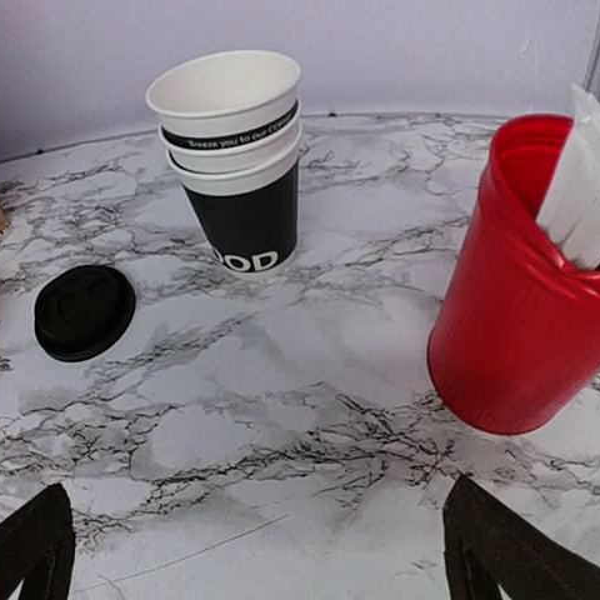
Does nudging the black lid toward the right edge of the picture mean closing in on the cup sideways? Yes.
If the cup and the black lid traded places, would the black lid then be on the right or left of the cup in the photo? Right.
